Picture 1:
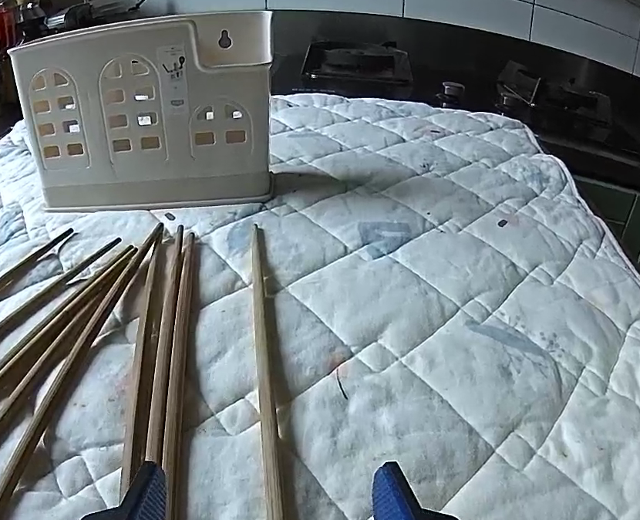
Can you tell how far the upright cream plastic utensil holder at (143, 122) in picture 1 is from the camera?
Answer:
Around 314 mm
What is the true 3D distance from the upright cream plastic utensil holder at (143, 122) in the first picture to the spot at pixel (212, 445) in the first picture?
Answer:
Around 236 mm
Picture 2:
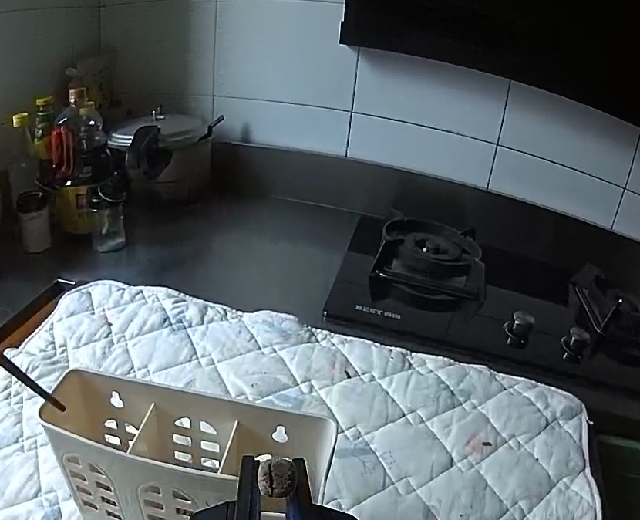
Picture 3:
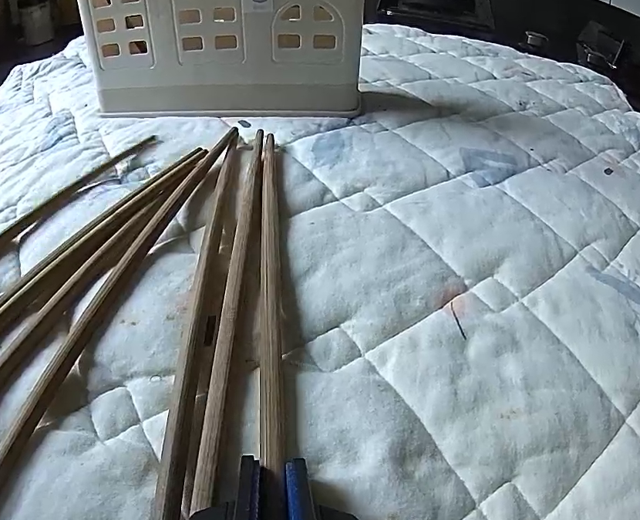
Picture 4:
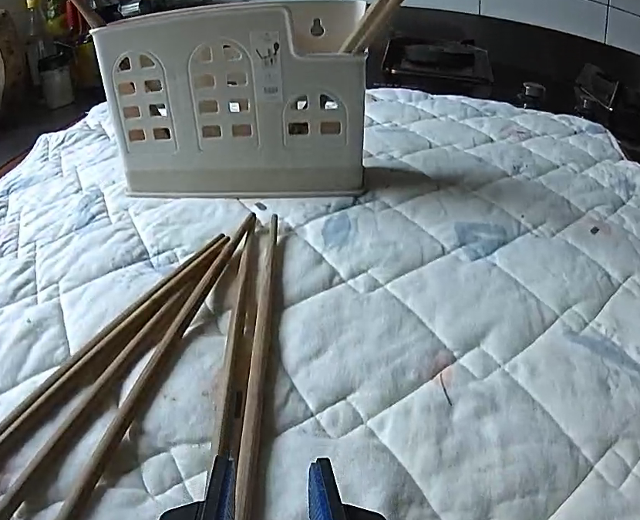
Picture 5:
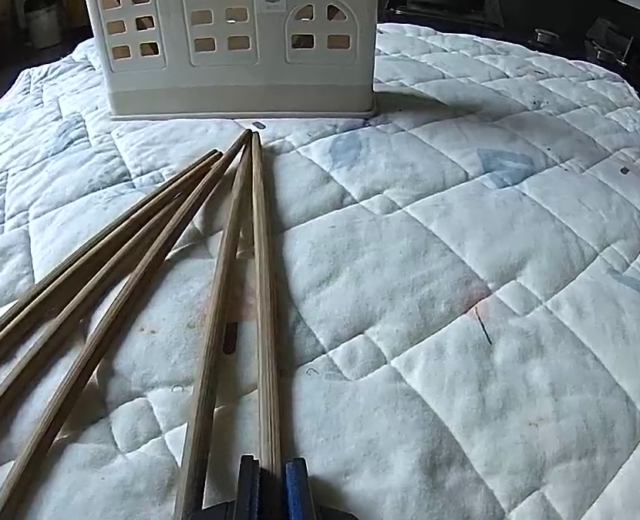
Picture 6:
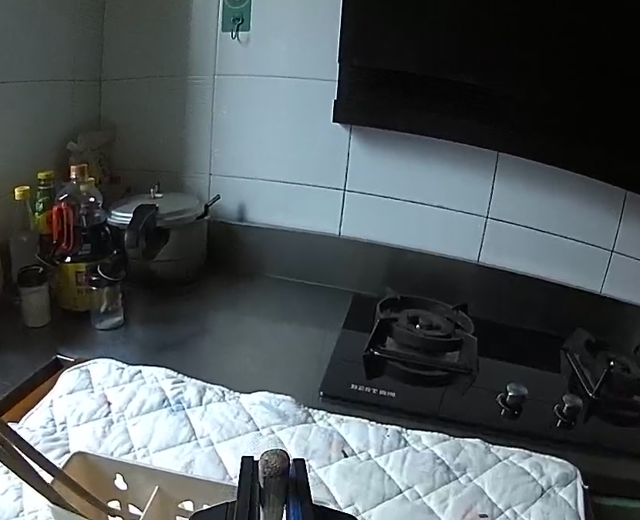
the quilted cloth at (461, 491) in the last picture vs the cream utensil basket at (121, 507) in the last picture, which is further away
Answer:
The quilted cloth
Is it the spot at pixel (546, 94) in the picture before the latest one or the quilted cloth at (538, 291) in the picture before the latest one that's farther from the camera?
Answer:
The spot at pixel (546, 94) in the picture before the latest one
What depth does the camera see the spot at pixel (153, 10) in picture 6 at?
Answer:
Around 1023 mm
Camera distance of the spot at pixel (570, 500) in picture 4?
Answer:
Around 149 mm
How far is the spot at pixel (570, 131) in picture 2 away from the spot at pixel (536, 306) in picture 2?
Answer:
Around 414 mm
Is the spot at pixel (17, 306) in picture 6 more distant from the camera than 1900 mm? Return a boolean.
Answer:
False
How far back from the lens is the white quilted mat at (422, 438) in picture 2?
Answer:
Around 473 mm
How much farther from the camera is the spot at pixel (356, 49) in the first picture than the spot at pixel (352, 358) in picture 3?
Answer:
757 mm
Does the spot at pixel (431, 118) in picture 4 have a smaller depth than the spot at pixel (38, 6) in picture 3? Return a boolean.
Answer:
True
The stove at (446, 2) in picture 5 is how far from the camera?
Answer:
Around 748 mm
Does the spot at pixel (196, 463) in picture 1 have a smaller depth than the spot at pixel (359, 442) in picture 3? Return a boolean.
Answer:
False
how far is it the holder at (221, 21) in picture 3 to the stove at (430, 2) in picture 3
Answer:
Around 637 mm
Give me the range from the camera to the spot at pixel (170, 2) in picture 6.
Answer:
Around 1013 mm
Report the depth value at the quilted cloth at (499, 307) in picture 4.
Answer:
Around 246 mm
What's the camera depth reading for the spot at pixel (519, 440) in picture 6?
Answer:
Around 639 mm
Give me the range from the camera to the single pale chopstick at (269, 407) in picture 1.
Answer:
Around 192 mm
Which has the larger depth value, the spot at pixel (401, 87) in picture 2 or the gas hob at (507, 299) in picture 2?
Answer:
The spot at pixel (401, 87) in picture 2
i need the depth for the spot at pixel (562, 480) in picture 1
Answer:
Around 169 mm
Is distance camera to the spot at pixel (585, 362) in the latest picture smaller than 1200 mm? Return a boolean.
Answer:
True
